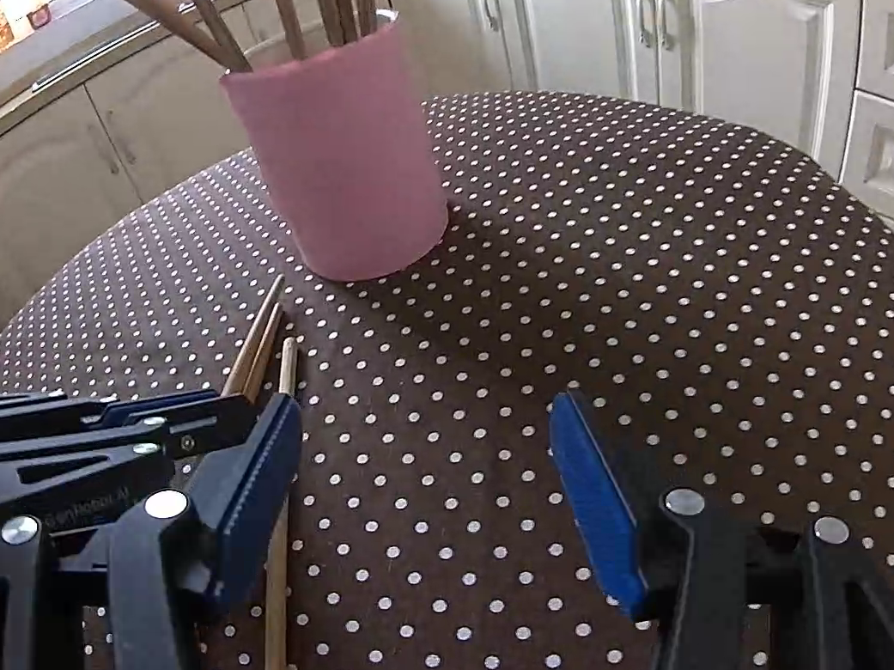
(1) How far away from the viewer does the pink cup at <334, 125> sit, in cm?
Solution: 19.8 cm, roughly.
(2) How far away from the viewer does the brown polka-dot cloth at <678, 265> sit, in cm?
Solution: 20.5 cm, roughly.
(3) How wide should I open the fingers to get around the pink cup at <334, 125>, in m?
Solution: Looks like 0.075 m.
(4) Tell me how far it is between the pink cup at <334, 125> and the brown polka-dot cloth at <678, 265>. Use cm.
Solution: ~15.1 cm
